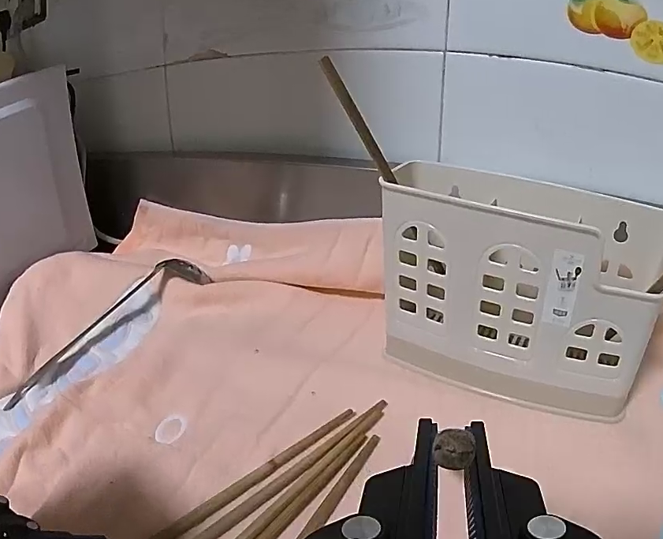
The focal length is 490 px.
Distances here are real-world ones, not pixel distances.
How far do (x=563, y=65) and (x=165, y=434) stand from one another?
16.26 inches

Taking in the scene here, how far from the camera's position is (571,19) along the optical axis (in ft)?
1.040

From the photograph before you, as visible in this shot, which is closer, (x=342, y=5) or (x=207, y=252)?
(x=342, y=5)

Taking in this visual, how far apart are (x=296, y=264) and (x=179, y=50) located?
0.288 m

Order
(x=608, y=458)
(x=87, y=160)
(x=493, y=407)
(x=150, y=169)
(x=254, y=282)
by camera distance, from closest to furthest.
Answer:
(x=608, y=458) < (x=493, y=407) < (x=254, y=282) < (x=150, y=169) < (x=87, y=160)

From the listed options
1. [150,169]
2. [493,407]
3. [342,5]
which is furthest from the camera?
[150,169]

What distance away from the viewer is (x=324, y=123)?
46.1 cm

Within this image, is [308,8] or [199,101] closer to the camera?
[308,8]

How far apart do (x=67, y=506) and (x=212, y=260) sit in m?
0.320

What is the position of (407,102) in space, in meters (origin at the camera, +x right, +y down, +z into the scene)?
(0.062, -0.150, 0.416)

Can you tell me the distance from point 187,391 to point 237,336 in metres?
0.073

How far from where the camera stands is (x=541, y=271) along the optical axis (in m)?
0.267

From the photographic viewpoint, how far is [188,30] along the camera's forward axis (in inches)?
18.97

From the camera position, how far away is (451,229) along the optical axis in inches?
11.44

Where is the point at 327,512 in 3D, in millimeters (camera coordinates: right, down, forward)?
(-7, 137, 254)

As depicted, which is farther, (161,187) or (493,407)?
(161,187)

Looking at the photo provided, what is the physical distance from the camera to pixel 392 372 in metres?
0.358

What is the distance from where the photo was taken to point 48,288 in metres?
0.436

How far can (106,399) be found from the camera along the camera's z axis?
0.350 m

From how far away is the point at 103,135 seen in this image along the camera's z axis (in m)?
0.612

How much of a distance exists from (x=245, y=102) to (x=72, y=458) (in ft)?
1.218

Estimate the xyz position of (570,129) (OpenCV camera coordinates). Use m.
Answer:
(0.192, -0.121, 0.358)

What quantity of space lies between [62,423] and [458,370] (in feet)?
1.018
